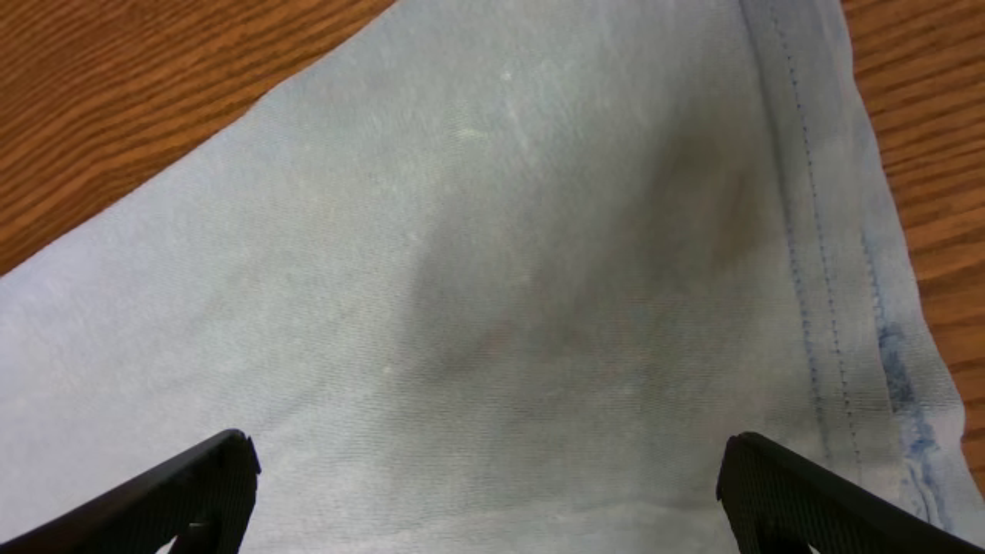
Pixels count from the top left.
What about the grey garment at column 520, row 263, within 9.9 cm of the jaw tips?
Yes.
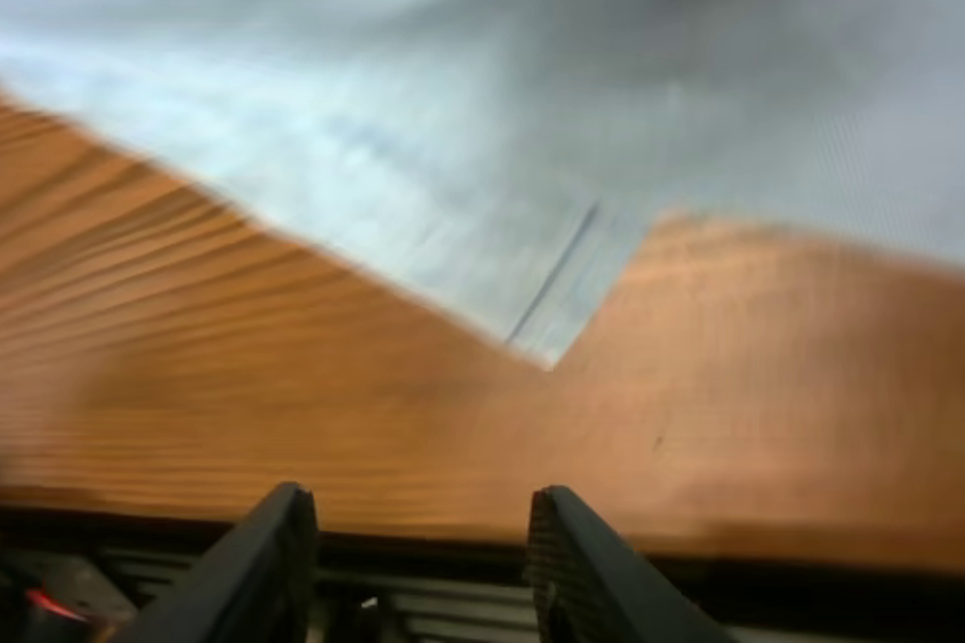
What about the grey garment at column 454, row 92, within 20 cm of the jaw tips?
Yes.
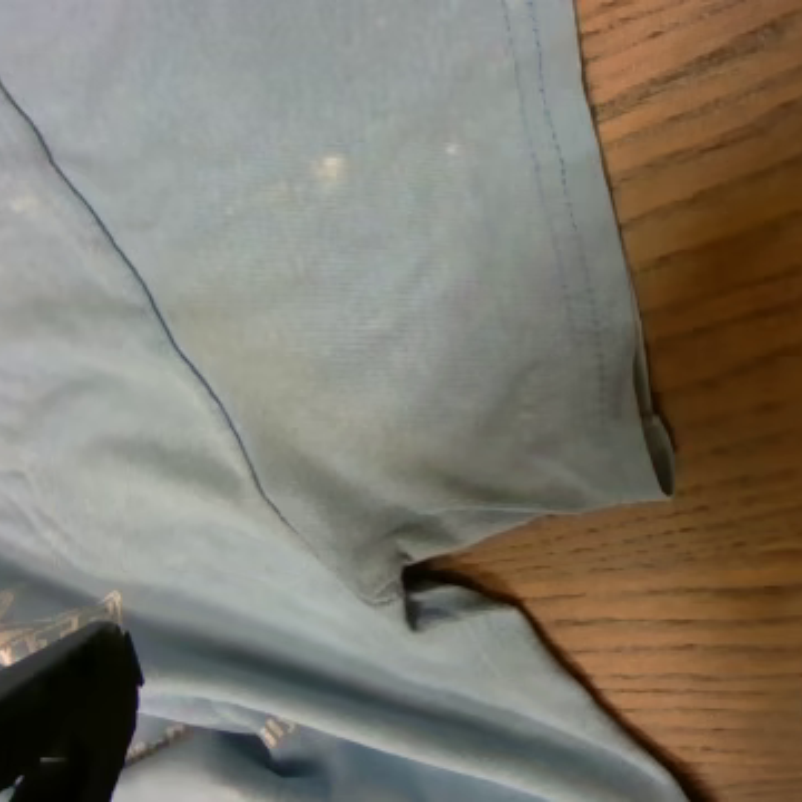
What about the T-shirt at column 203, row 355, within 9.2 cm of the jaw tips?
No.
